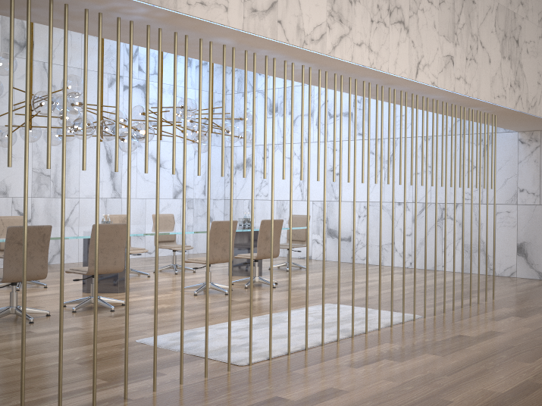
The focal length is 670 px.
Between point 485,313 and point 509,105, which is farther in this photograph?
point 509,105

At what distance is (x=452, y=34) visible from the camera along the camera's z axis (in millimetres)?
7286

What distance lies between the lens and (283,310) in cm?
787

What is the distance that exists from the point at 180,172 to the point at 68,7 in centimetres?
1077

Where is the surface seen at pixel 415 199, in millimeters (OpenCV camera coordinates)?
(1567, -37, 7271)

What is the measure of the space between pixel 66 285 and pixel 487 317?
19.2 feet

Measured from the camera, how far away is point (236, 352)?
18.5ft

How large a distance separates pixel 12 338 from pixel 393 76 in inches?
170

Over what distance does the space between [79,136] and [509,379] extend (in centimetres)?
580

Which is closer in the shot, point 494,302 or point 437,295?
point 494,302

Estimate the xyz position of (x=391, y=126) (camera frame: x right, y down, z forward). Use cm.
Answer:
(235, -149, 1309)

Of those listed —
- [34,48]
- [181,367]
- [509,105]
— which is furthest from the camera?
[34,48]

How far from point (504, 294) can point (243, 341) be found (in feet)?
16.2

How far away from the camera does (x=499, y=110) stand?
29.0ft

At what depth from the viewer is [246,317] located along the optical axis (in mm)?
7347

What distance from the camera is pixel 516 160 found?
11.5 metres

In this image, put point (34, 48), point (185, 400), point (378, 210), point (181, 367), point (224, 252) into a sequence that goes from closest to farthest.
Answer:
1. point (185, 400)
2. point (181, 367)
3. point (224, 252)
4. point (34, 48)
5. point (378, 210)

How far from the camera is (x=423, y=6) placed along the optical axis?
22.2 ft

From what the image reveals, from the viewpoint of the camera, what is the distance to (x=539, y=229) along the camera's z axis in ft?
36.9

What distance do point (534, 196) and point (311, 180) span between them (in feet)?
15.4

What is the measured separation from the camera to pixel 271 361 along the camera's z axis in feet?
17.7

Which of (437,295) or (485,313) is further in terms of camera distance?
(437,295)

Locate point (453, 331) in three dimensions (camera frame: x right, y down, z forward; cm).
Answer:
(183, 129, 675)
